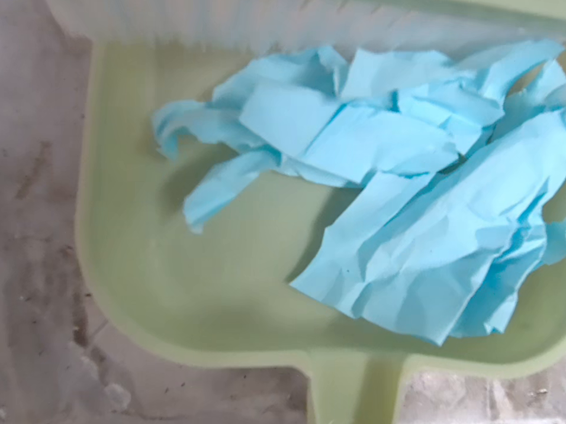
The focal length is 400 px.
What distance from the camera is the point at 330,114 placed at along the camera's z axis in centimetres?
10.7

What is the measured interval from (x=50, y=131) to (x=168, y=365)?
7.4 cm

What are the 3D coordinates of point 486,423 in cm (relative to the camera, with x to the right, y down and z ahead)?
(6.5, 6.3, 11.4)

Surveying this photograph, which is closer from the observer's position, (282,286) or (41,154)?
(282,286)

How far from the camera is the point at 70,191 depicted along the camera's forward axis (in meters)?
0.132

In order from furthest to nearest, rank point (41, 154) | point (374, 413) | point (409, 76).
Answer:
point (41, 154)
point (409, 76)
point (374, 413)

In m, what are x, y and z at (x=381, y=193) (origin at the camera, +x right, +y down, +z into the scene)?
(0.027, -0.004, 0.106)

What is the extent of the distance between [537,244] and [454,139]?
3.4cm

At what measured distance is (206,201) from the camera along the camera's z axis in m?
0.109

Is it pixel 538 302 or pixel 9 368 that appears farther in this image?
pixel 9 368

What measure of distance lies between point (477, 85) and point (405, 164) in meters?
0.026

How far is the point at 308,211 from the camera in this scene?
0.114m

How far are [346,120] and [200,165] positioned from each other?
0.042 m

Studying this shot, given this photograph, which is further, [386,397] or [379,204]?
[379,204]

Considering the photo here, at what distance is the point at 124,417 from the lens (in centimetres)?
12.9

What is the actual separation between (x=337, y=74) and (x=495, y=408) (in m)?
0.107

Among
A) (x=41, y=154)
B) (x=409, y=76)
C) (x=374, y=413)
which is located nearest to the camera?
(x=374, y=413)

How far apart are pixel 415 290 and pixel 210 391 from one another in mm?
71

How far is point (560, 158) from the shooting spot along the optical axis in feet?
0.312

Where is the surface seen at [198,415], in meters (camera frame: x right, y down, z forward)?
(-0.026, 0.060, 0.126)

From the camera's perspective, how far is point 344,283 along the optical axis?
10.6 cm

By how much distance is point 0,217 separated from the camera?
134mm

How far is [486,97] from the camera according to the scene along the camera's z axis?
0.098 m
